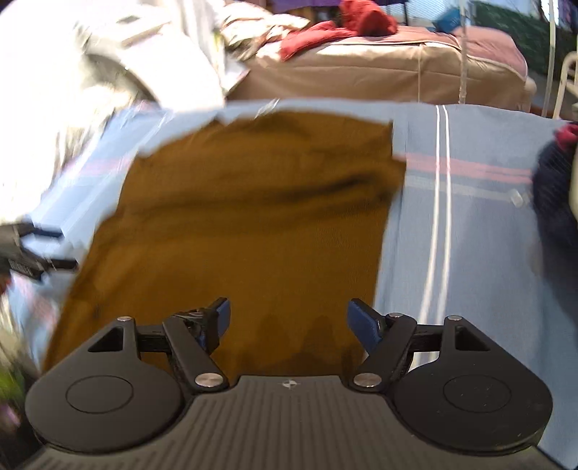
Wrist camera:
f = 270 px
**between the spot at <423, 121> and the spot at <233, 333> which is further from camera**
the spot at <423, 121>

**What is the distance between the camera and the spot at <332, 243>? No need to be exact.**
approx. 22 centimetres

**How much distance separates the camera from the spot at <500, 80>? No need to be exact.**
approx. 61 centimetres

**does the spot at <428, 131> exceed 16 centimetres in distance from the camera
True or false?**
true

